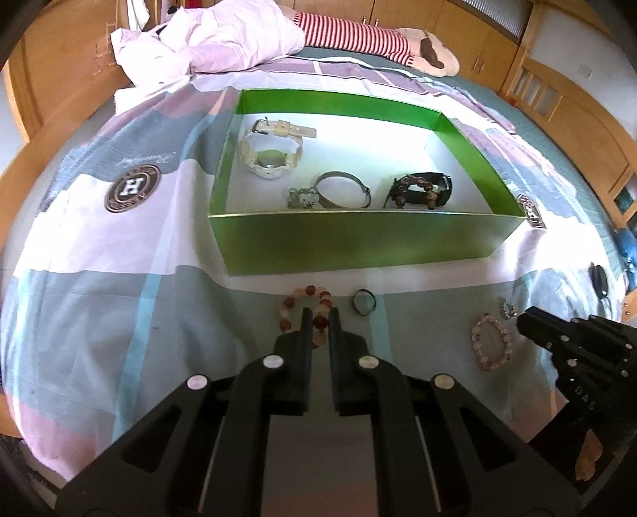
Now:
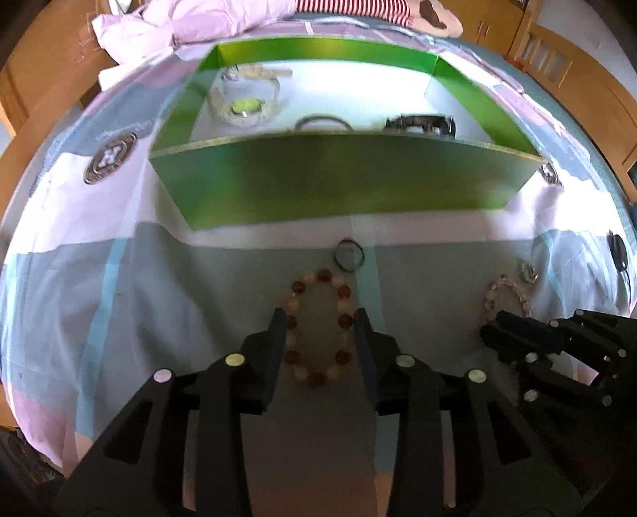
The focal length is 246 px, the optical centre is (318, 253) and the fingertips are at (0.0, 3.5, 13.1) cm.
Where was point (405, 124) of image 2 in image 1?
[409, 183]
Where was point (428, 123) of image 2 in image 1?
[429, 183]
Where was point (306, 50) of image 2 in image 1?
[321, 103]
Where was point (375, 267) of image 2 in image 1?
[384, 311]
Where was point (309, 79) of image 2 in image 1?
[324, 132]
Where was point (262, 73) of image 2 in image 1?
[290, 131]
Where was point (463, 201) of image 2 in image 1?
[456, 252]
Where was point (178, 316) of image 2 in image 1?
[223, 352]
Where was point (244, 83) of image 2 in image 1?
[271, 136]
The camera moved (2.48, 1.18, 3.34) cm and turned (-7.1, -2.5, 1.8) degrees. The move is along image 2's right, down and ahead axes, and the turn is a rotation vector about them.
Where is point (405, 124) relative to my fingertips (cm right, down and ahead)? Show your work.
Same point in image 1: (409, 183)
Lens distortion: too large to triangulate
Estimated depth ≈ 18.9 cm
Right of the camera ≈ 7.8 cm
Down from the camera ≈ -11.6 cm
From the fingertips = (right, down, depth) − fingertips = (7.8, -11.6, 18.9) − (0.0, 3.5, 13.1) = (7.8, -15.1, 5.8) cm
Is that point where the fingertips would close? no
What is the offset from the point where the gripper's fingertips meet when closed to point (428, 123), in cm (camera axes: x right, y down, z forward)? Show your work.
Same point in image 1: (429, 183)
Lens distortion: too large to triangulate
Estimated depth ≈ 18.6 cm
Right of the camera ≈ 10.2 cm
Down from the camera ≈ -11.9 cm
From the fingertips = (right, down, depth) − fingertips = (10.2, -11.9, 18.6) − (0.0, 3.5, 13.1) = (10.2, -15.4, 5.5) cm
Is that point where the fingertips would close? no
